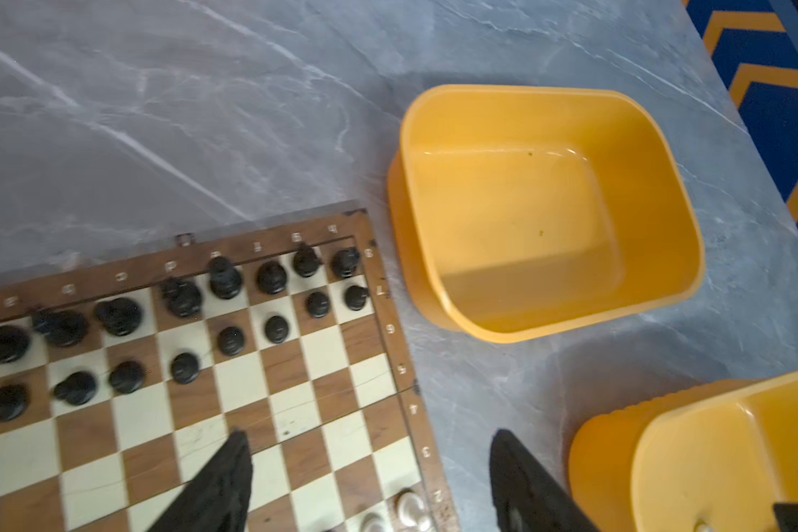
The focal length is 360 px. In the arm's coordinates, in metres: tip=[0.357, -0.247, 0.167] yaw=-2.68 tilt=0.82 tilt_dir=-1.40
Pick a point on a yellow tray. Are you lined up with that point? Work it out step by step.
Yellow tray: pixel (549, 236)
Spot straight below the gripper: (301, 407)
Offset right in the image ≈ 0.212 m
Offset up in the image ≈ 0.123 m
Image right, in the arm's axes = (cos(yaw), sin(yaw)) = (cos(-2.68), sin(-2.68)) = (-0.895, -0.445)
Image up, in the arm's axes = (-sin(yaw), cos(yaw)) = (0.445, -0.895)
Move = offset right * image right + offset up * image up = 0.212 * (-0.895, -0.445) + 0.123 * (0.445, -0.895) = (-0.135, -0.204) m
Goal = tip + move = (0.357, -0.247) + (-0.135, -0.204) = (0.222, -0.451) m
Distance to move = sqrt((-0.135)^2 + (-0.204)^2) = 0.245 m
Lined up (within 0.02 m)? 0.245 >= 0.02, so no
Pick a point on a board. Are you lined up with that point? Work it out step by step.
Board: pixel (60, 482)
Spot straight below the gripper: (301, 407)
Offset right in the image ≈ -0.117 m
Offset up in the image ≈ -0.028 m
Image right, in the arm's axes = (cos(yaw), sin(yaw)) = (cos(-2.68), sin(-2.68)) = (-0.895, -0.445)
Image up, in the arm's axes = (-sin(yaw), cos(yaw)) = (0.445, -0.895)
Move = offset right * image right + offset up * image up = -0.117 * (-0.895, -0.445) + (-0.028) * (0.445, -0.895) = (0.092, 0.077) m
Goal = tip + move = (0.357, -0.247) + (0.092, 0.077) = (0.449, -0.170) m
Distance to move = sqrt(0.092^2 + 0.077^2) = 0.120 m
Lined up (within 0.02 m)? 0.120 >= 0.02, so no
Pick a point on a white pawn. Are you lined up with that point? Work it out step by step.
White pawn: pixel (412, 513)
Spot straight below the gripper: (301, 407)
Offset right in the image ≈ 0.068 m
Offset up in the image ≈ -0.057 m
Image right, in the arm's axes = (cos(yaw), sin(yaw)) = (cos(-2.68), sin(-2.68)) = (-0.895, -0.445)
Image up, in the arm's axes = (-sin(yaw), cos(yaw)) = (0.445, -0.895)
Move = offset right * image right + offset up * image up = 0.068 * (-0.895, -0.445) + (-0.057) * (0.445, -0.895) = (-0.086, 0.021) m
Goal = tip + move = (0.357, -0.247) + (-0.086, 0.021) = (0.271, -0.226) m
Distance to move = sqrt((-0.086)^2 + 0.021^2) = 0.089 m
Lined up (within 0.02 m)? 0.089 >= 0.02, so no
